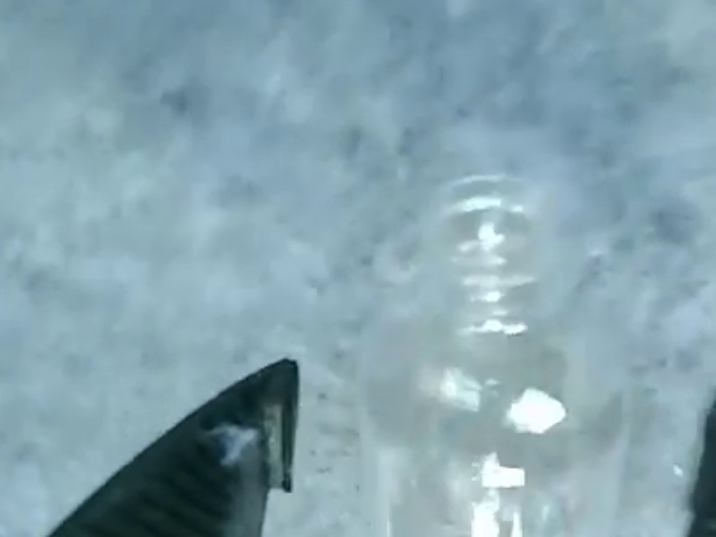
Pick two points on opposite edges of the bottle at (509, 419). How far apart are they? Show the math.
Physical span ~ 4.9 cm
Edge pixels: (363, 419), (627, 419)
Span in pixels = 627 - 363 = 264 px
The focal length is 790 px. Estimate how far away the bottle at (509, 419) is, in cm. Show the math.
Depth = focal length * physical span / span in pixels = 790 * 4.9 / 264 = 14.7 cm
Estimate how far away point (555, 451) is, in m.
0.146
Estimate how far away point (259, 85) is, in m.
0.123
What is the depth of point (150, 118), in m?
0.130
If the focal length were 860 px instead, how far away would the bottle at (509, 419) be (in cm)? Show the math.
Depth = focal length * physical span / span in pixels = 860 * 4.9 / 264 = 16.0 cm
